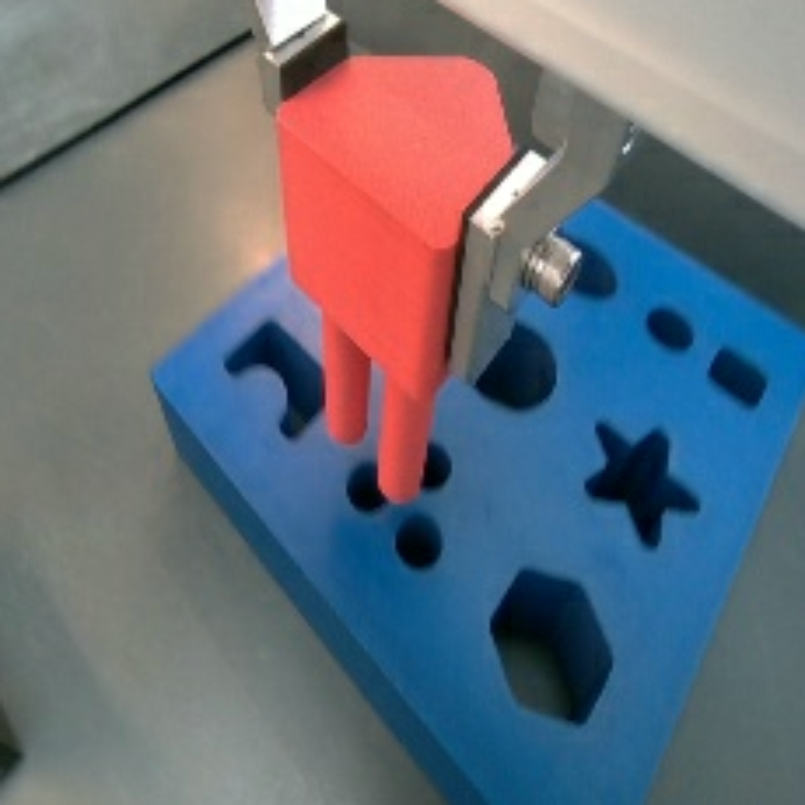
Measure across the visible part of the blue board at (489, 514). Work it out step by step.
True size ≈ 24.1 cm
Opposite edges: (325, 643), (755, 306)
Apparent size = √((755 − 325)² + (643 − 306)²) = 546 px
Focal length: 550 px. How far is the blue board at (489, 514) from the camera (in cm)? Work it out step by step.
Distance = focal length × true size / apparent size = 550 × 24.1 / 546 = 24.3 cm
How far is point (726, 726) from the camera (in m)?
0.227
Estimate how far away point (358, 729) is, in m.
0.225
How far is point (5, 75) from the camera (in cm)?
39.2
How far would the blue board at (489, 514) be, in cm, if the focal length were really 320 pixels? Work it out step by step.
Distance = focal length × true size / apparent size = 320 × 24.1 / 546 = 14.1 cm
